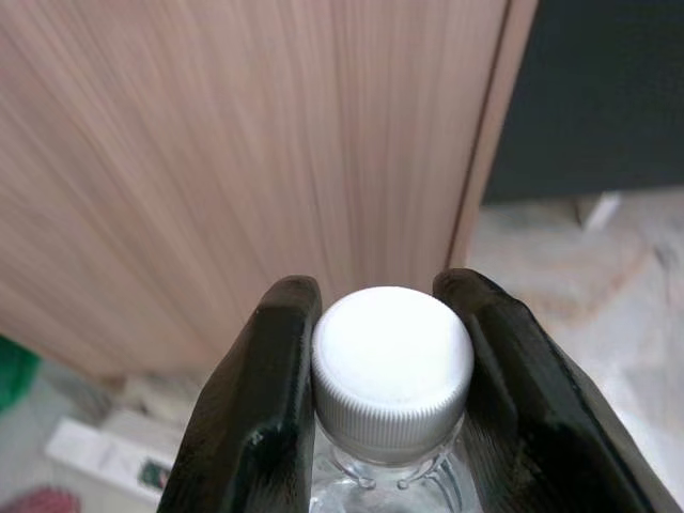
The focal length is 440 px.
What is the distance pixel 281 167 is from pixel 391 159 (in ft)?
0.306

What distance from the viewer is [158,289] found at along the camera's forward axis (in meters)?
0.507

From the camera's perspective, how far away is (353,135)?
0.345 m

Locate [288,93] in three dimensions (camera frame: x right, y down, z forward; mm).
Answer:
(-41, -111, 307)

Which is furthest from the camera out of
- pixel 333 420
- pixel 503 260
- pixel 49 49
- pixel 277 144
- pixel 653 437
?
pixel 503 260

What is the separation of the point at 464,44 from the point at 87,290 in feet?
1.516

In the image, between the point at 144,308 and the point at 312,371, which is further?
the point at 144,308

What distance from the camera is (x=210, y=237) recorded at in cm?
43.6

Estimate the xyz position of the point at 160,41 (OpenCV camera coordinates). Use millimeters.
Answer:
(-112, -127, 265)

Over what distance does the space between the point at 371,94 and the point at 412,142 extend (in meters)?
0.061

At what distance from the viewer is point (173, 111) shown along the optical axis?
0.308m

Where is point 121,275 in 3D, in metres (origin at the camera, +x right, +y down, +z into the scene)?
(-0.246, 0.027, 0.476)

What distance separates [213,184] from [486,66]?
0.769ft

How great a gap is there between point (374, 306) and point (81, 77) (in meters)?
0.289

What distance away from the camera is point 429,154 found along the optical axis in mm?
374

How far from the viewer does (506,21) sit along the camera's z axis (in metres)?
0.280

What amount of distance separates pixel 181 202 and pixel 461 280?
0.348 metres

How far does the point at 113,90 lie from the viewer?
289 millimetres

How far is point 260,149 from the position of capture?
1.136 ft

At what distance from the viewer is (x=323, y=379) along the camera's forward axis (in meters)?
0.072

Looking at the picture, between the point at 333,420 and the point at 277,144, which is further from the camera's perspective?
the point at 277,144

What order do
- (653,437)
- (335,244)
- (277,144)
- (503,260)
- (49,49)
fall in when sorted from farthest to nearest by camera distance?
(503,260), (653,437), (335,244), (277,144), (49,49)

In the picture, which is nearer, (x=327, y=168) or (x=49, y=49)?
(x=49, y=49)
